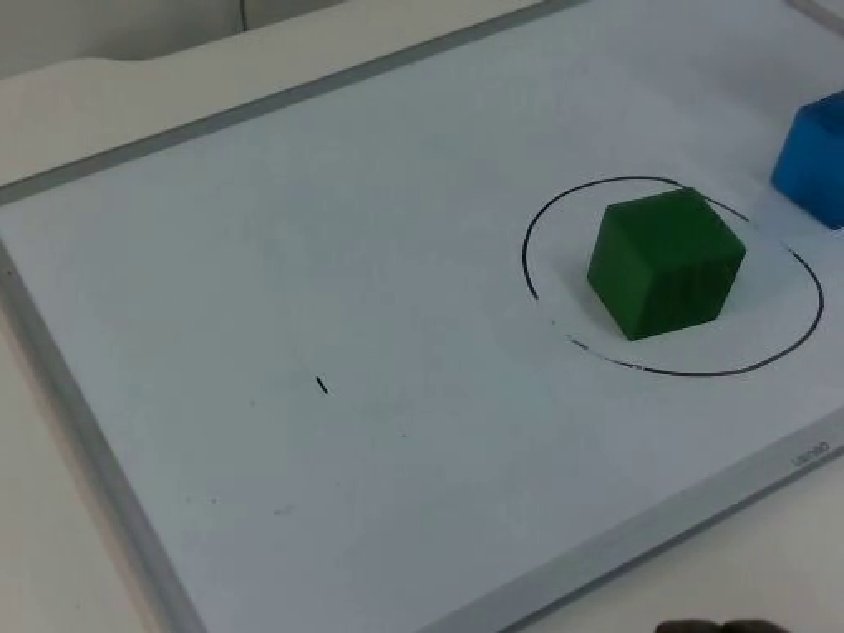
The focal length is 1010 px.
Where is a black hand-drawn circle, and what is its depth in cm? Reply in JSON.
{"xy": [639, 178], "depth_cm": 60.5}
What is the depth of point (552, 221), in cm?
58.3
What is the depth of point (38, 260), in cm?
58.0
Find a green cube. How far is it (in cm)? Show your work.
Position in the image: (669, 257)
Opposite edges: (650, 197), (681, 326)
Apparent size = √((681 − 650)² + (326 − 197)²) = 133 px
True size ≈ 6.6 cm
Depth = focal length × true size ÷ apparent size = 1010 × 6.6 ÷ 133 = 50.1 cm
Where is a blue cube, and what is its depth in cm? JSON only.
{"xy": [808, 174], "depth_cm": 57.2}
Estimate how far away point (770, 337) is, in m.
0.518
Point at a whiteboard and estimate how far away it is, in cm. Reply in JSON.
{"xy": [367, 421], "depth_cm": 49.3}
